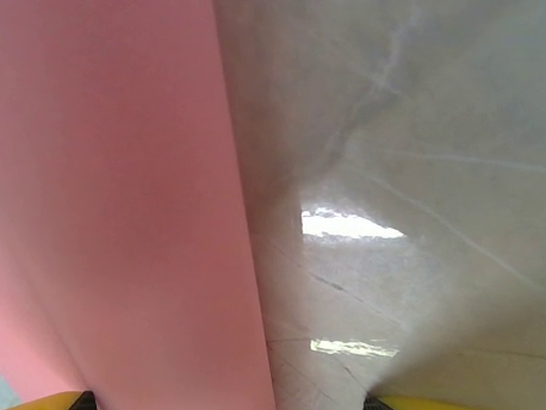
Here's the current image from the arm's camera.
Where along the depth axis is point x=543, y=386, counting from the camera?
76 mm.

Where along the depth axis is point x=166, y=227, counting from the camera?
75 mm.

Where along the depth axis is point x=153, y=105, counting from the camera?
64 mm.

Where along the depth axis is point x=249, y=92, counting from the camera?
61 mm.

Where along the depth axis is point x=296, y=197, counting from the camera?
68 mm.

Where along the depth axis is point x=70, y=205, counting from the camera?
78 mm.

